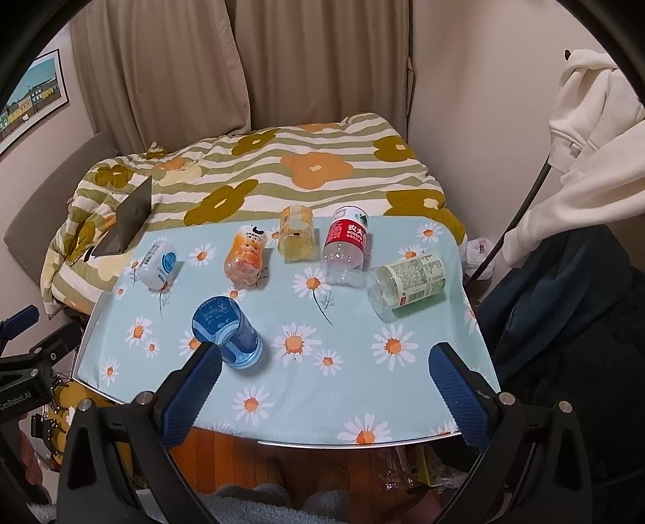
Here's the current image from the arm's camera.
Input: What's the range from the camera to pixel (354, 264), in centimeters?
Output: Roughly 36.6 cm from the viewpoint.
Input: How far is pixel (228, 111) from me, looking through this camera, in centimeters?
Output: It's roughly 119.4 cm from the lens.
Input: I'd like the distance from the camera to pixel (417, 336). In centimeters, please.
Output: 32.6 cm.
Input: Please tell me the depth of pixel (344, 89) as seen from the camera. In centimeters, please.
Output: 124.3 cm.
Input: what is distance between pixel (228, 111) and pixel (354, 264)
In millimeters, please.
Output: Estimated: 1427 mm.
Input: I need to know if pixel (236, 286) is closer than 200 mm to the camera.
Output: no
